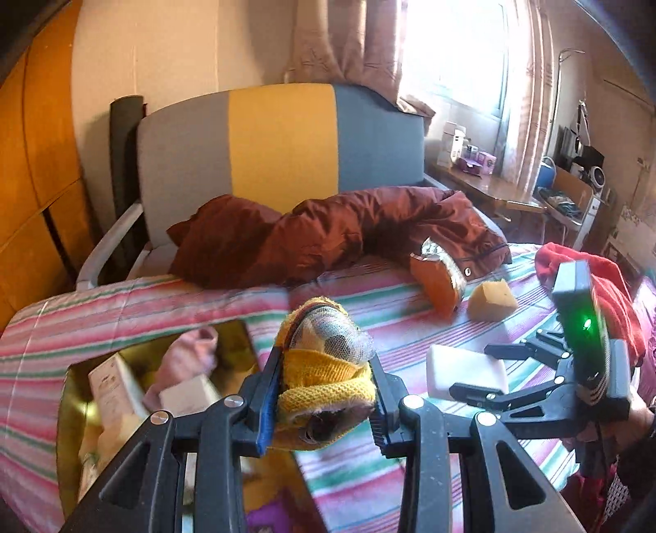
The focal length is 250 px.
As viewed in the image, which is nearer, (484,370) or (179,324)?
(484,370)

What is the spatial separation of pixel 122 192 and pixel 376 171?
40.56 inches

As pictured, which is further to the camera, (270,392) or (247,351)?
(247,351)

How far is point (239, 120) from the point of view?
0.695m

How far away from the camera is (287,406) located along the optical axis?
0.080 meters

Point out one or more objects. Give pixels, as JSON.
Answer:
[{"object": "open box", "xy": [70, 394]}]

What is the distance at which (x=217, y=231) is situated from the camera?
0.358 m

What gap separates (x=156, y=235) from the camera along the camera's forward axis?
0.815 meters

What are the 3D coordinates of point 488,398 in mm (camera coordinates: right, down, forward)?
(133, 90, 155)

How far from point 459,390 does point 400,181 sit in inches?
35.34

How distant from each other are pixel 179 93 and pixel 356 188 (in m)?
0.896

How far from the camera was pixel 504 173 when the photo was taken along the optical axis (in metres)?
1.141

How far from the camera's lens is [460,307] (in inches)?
14.42

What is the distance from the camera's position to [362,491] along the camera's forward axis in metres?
0.174

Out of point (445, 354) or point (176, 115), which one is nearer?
point (445, 354)

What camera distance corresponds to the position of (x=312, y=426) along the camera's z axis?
0.095 m

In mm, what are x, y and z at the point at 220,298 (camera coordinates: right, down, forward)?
(-152, 18, 359)

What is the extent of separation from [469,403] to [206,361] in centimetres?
25.7
